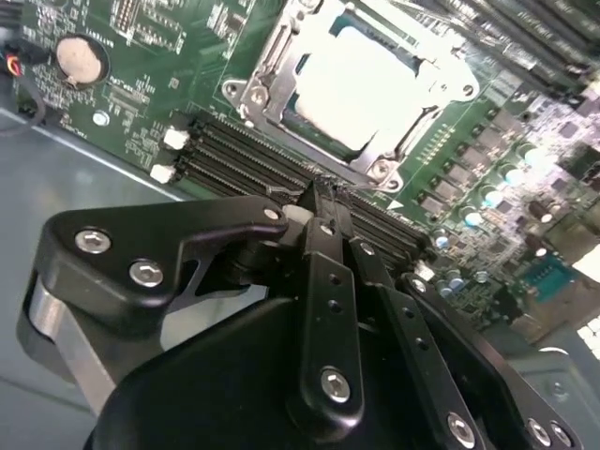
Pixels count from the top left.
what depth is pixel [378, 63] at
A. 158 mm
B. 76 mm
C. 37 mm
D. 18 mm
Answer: A
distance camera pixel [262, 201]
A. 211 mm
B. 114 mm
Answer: B
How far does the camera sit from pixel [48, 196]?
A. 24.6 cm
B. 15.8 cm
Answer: B
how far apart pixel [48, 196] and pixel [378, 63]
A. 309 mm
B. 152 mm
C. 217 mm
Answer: B
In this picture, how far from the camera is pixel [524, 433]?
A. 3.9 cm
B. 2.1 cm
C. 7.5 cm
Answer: C
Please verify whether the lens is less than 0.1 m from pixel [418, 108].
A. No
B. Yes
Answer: A
